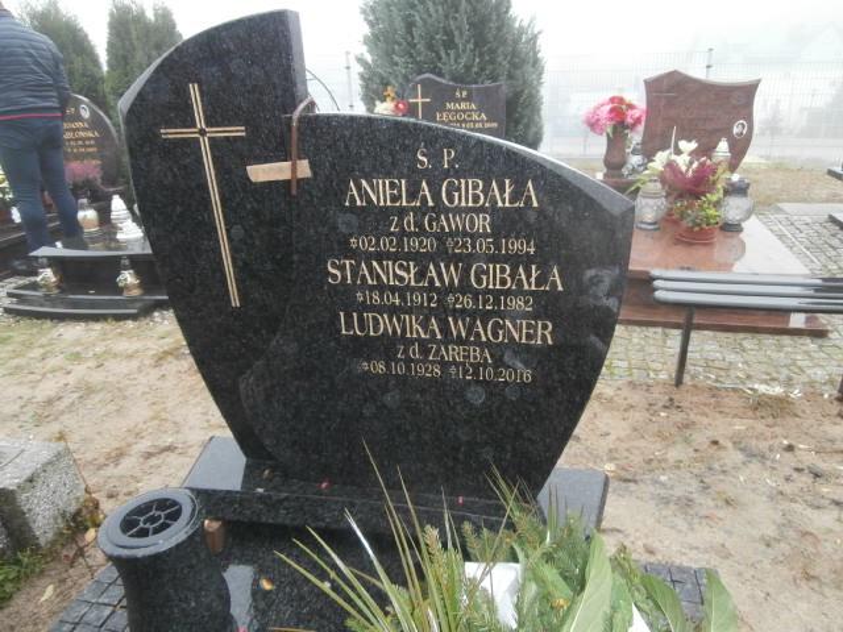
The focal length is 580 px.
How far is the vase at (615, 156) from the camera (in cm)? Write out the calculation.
Endpoints: (616, 126), (614, 180)
Actual size ≈ 39.3 cm
Apparent size = sqrt((616 - 614)^2 + (180 - 126)^2) = 54 px
Depth = focal length * actual size / apparent size = 580 * 39.3 / 54 = 422.1 cm
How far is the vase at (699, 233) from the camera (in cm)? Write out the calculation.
Endpoints: (676, 233), (716, 235)
Actual size ≈ 23.3 cm
Apparent size = sqrt((716 - 676)^2 + (235 - 233)^2) = 40 px
Depth = focal length * actual size / apparent size = 580 * 23.3 / 40 = 337.9 cm
